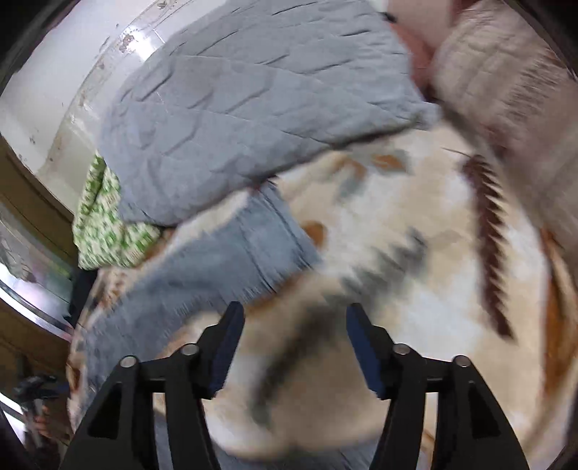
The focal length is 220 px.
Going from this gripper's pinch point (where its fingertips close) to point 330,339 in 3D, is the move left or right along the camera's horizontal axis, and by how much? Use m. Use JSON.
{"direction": "right", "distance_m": 0.033}

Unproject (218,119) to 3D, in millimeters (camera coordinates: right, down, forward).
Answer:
(-115, -198, 289)

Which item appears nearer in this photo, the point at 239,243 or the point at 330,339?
the point at 330,339

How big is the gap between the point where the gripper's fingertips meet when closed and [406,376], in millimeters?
80

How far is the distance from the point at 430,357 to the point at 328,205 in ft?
0.685

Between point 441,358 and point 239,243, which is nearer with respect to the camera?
point 441,358

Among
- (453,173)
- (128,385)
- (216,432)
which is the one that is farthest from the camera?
(453,173)

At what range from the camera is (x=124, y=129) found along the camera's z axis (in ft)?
0.941

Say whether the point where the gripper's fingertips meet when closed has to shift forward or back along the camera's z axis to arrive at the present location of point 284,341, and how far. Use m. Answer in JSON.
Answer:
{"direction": "forward", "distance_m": 0.077}

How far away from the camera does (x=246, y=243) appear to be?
264 mm

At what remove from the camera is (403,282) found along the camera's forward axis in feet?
0.615

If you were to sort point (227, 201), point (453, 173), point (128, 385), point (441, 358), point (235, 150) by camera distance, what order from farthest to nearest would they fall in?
point (227, 201), point (235, 150), point (453, 173), point (441, 358), point (128, 385)

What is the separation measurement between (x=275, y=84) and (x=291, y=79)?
0.080ft

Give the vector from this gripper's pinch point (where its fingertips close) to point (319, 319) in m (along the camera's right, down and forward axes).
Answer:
(0.024, 0.032, 0.077)

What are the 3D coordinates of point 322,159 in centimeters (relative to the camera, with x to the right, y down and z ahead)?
(4.5, -13.5, 32.0)

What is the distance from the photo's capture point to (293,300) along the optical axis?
229 millimetres

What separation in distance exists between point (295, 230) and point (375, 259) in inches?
3.76

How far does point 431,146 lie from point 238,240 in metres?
0.299

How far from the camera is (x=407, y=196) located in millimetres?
230

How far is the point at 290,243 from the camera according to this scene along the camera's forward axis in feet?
0.807

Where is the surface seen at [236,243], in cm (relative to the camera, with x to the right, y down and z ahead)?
(-7.1, -0.6, 27.2)

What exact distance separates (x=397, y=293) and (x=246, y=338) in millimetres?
163

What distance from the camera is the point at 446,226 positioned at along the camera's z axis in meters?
0.189

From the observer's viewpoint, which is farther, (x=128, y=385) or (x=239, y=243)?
(x=239, y=243)

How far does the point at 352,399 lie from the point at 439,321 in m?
0.099

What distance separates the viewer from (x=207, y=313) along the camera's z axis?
249 mm

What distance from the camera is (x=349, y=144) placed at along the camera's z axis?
1.024ft
